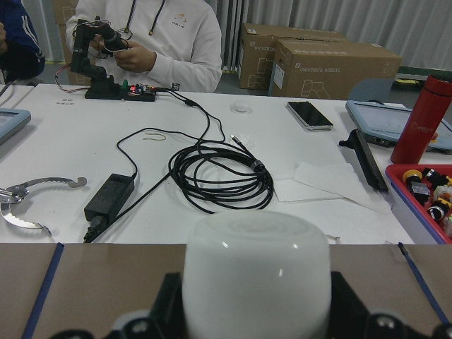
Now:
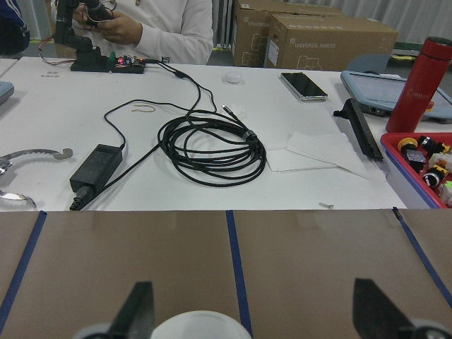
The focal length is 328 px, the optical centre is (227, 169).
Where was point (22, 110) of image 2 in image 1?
[38, 137]
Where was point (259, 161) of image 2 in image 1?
[267, 191]
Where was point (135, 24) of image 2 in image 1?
[148, 53]
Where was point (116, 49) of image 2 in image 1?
[128, 77]
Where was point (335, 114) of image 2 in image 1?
[340, 144]
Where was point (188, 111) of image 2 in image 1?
[197, 140]
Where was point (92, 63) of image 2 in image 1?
[106, 91]
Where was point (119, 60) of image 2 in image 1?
[132, 88]
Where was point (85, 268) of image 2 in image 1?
[101, 301]
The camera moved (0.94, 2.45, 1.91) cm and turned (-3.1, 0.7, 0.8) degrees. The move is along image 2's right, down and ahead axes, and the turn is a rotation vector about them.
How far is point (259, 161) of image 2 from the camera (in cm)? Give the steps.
Match in image 1: (267, 191)
Lens distortion: small
Without the rotation = (267, 191) rotated by (3.1, -0.7, -0.8) degrees = (263, 173)
Disparity in y = 173 - 161 = 12 px
Pixels from centre = 173 - 169 = 4 px
Depth = (focal length * move down - pixels from centre * move ahead) / disparity = (328 * 2.45 - 4 * 1.91) / 12 = (803.6 - 7.64) / 12 = 795.96 / 12 = 66.3 cm
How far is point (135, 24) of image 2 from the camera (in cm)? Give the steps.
Match in image 1: (148, 53)
Lens distortion: small
Without the rotation = (148, 53) rotated by (3.1, -0.7, -0.8) degrees = (140, 33)
Disparity in y = 33 - 24 = 9 px, too small to triangulate
Depth ~ 108.5 cm
